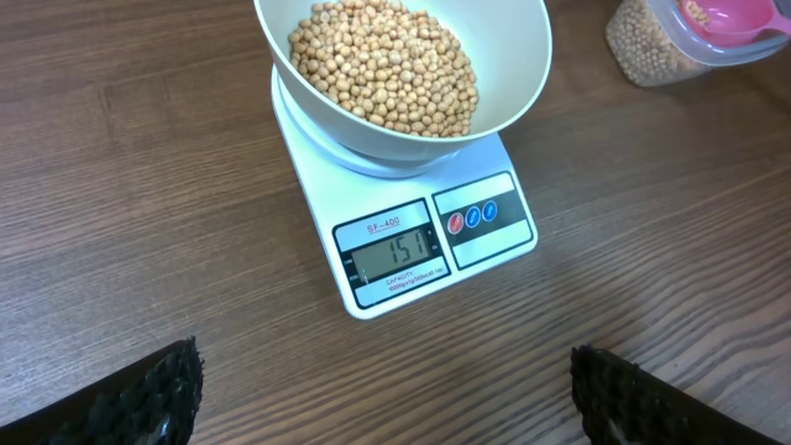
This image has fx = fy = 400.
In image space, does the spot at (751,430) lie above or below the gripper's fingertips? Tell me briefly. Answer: The spot at (751,430) appears below the gripper's fingertips in the photo.
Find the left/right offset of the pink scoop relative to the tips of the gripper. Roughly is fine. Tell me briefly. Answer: Should be 29 cm right.
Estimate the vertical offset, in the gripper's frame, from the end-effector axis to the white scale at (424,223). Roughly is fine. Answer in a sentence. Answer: It's 5 cm down.
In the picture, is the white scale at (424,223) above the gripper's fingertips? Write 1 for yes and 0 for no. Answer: 1.
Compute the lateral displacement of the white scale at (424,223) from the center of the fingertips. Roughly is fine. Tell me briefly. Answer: About 2 cm right.
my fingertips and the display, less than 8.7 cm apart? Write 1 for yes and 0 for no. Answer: 0
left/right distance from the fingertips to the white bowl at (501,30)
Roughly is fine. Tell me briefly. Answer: For the white bowl: 7 cm right.
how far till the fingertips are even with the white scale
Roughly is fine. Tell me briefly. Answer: 17 cm more.
